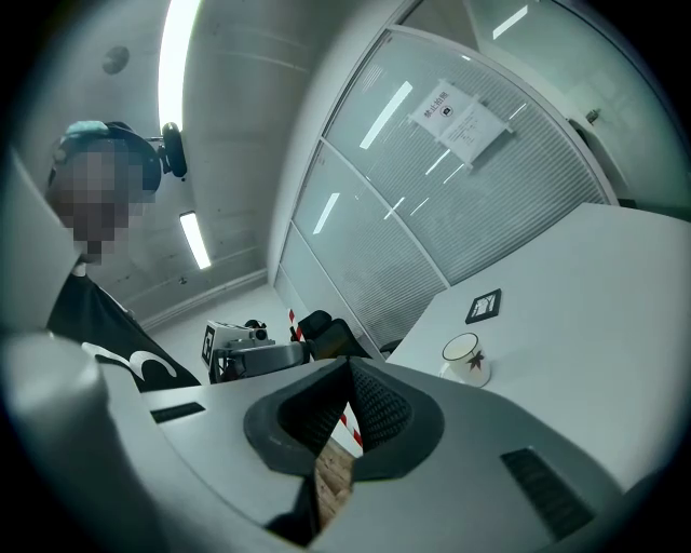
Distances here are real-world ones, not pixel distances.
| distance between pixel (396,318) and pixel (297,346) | 4.6 feet |
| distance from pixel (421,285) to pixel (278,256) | 7.9 feet |
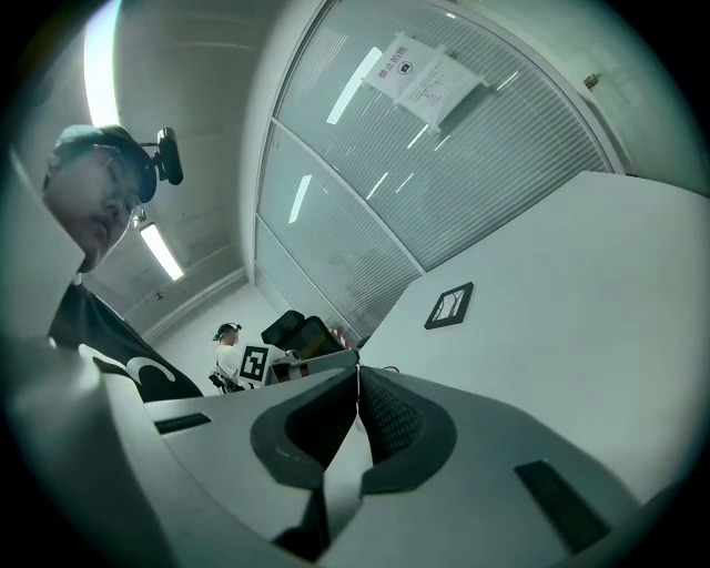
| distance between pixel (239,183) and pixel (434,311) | 8.1 feet |
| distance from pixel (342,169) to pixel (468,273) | 3.0 feet |
